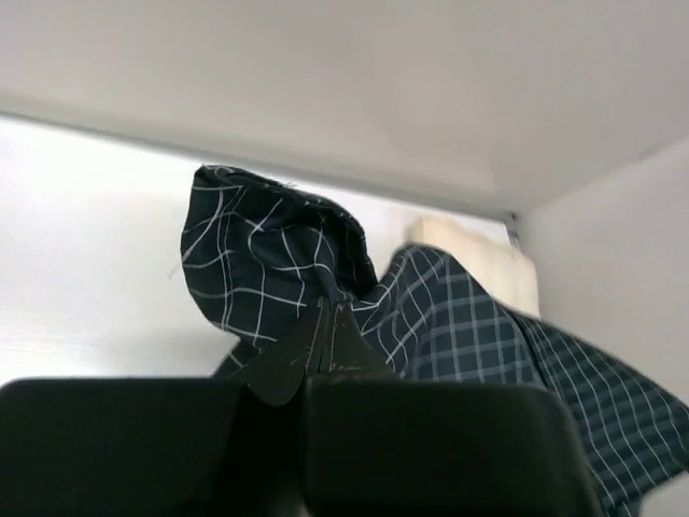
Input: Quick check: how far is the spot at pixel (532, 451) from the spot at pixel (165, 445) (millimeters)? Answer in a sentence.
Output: The Euclidean distance from the spot at pixel (532, 451) to the spot at pixel (165, 445) measures 27 mm.
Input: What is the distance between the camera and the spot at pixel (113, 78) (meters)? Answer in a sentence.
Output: Along the camera's viewing axis, the spot at pixel (113, 78) is 0.467 m out.
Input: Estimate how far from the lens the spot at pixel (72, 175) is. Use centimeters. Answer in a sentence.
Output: From the viewpoint of this photo, the spot at pixel (72, 175) is 51.6 cm away.
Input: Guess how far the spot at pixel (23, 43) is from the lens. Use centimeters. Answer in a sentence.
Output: The spot at pixel (23, 43) has a depth from the camera of 41.3 cm.
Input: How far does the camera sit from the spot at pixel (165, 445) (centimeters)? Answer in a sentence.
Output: The depth of the spot at pixel (165, 445) is 3.1 cm.
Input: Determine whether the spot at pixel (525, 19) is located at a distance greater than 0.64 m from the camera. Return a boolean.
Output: False
